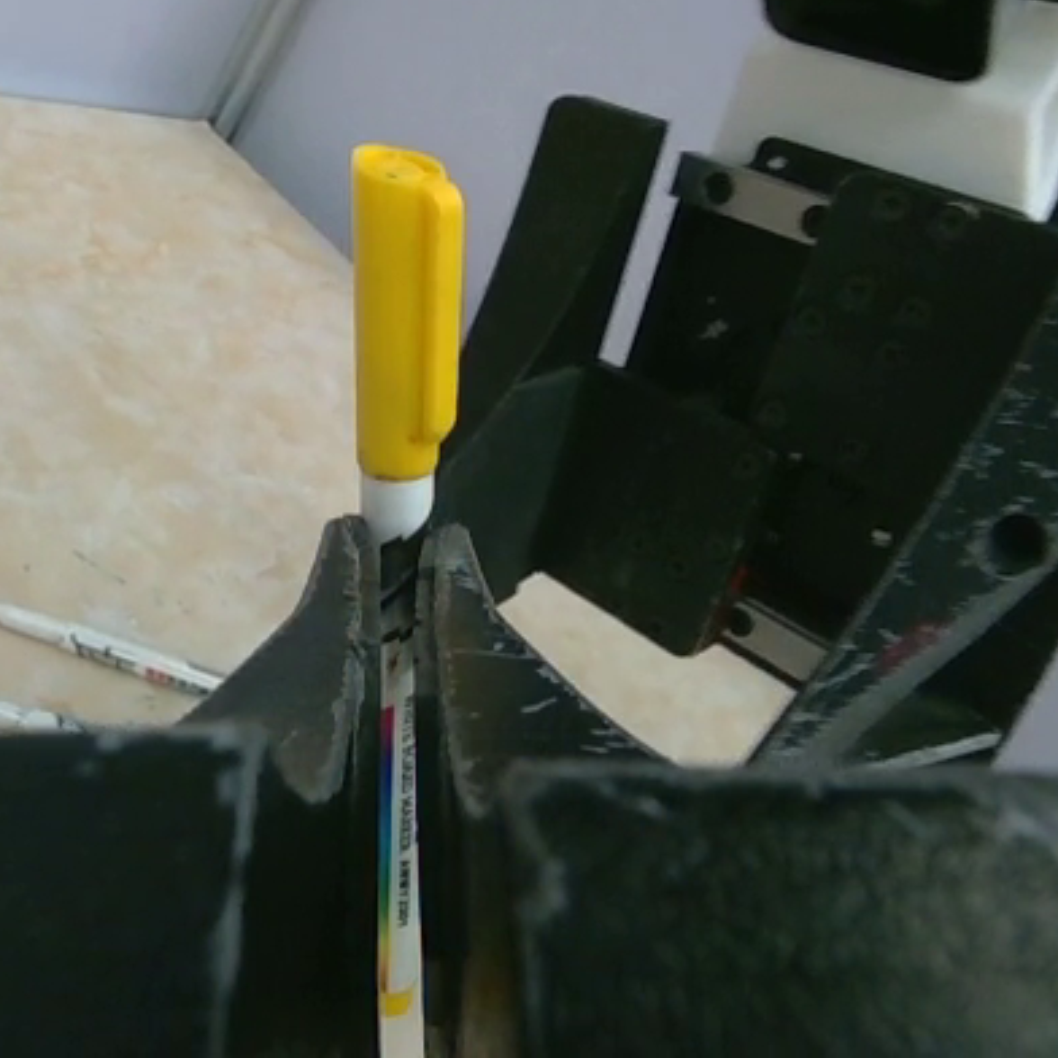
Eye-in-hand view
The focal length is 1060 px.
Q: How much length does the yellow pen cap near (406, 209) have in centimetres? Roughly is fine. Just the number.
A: 4
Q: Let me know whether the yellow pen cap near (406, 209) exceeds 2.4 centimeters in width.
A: No
